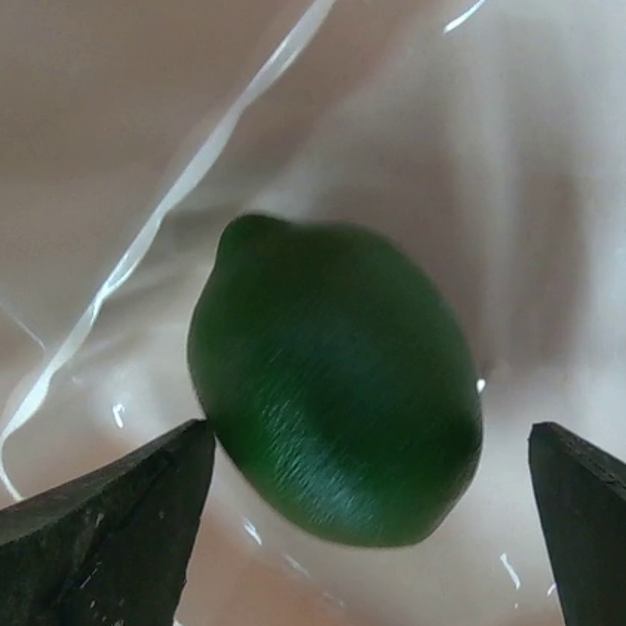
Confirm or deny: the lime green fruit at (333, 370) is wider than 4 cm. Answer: Yes
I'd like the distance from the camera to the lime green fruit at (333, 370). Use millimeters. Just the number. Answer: 122
